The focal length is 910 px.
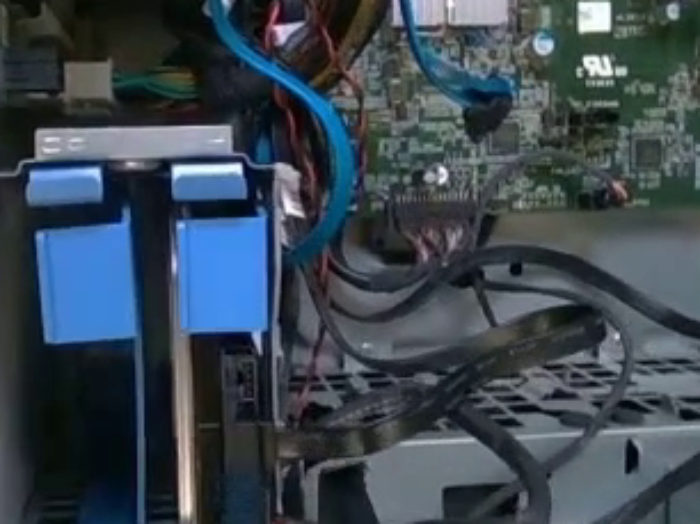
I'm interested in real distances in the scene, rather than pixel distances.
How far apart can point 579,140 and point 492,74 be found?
44 mm

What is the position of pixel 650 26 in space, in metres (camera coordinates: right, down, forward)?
(0.116, -0.092, 0.369)

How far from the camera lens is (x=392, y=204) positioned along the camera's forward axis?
0.350m

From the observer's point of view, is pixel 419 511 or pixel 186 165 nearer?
pixel 186 165

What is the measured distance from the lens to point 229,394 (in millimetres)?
214

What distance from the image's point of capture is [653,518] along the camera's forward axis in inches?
11.72

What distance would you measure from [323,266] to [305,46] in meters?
0.097

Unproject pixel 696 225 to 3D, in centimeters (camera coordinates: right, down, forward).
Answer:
(14.2, -1.6, 39.8)

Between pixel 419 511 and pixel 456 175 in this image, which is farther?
pixel 456 175

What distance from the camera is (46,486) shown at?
28.6 centimetres

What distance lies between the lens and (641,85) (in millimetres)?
372

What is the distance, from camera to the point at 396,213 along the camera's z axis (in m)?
0.351

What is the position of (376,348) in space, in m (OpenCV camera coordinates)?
(0.009, 0.034, 0.367)

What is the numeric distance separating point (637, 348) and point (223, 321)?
231 millimetres

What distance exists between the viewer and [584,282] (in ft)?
1.263

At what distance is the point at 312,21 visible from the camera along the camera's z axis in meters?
0.286

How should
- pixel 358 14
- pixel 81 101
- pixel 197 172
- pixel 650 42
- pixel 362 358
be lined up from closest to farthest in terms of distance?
pixel 197 172 → pixel 81 101 → pixel 358 14 → pixel 362 358 → pixel 650 42

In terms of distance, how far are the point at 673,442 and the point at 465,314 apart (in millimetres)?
99

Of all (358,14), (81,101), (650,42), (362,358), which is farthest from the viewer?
(650,42)

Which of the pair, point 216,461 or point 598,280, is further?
point 598,280

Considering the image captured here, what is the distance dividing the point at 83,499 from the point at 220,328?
109 millimetres

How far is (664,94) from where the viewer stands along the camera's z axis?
375 mm
